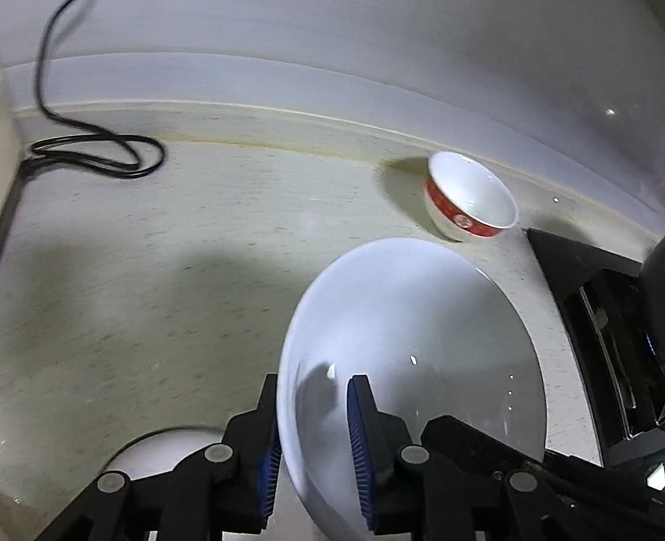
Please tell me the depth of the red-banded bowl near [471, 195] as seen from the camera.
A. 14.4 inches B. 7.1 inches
A
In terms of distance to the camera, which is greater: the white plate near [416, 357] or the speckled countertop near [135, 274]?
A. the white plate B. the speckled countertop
B
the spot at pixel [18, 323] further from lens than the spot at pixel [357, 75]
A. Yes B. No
B
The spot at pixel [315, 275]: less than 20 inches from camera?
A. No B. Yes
B
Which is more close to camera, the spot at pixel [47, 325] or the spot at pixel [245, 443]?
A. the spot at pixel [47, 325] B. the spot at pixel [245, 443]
B
